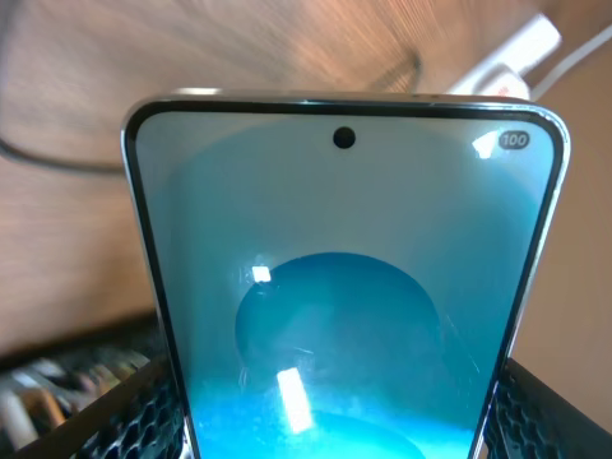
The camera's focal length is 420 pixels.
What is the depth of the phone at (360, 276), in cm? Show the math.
Real span ≈ 7.1 cm
Edges: (152, 275), (531, 278)
Span in the image = sqrt((531 - 152)^2 + (278 - 275)^2) = 379 px
Distance = focal length * real span / span in the image = 420 * 7.1 / 379 = 7.9 cm
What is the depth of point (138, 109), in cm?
6.5
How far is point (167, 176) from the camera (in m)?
0.069
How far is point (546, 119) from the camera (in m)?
0.064
